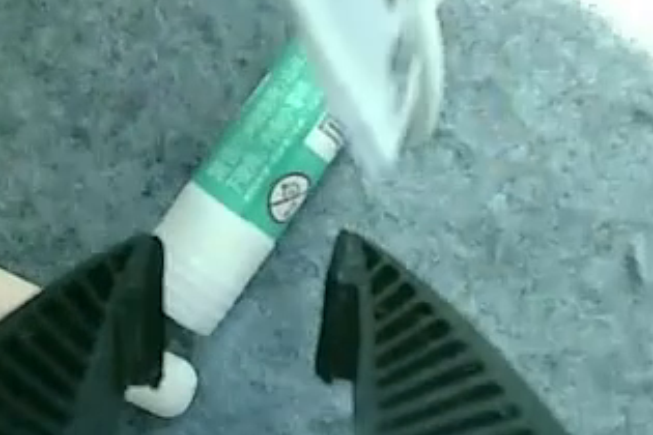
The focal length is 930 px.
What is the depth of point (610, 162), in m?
0.177
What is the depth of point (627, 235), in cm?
17.5
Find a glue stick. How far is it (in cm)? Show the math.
Position in the image: (241, 199)
Opposite edges: (206, 162), (290, 219)
Span in the image = √((290 - 206)² + (219 - 162)²) = 102 px
Real span ≈ 1.9 cm
Depth = focal length × real span / span in the image = 930 × 1.9 / 102 = 17.3 cm
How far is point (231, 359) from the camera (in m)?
0.180
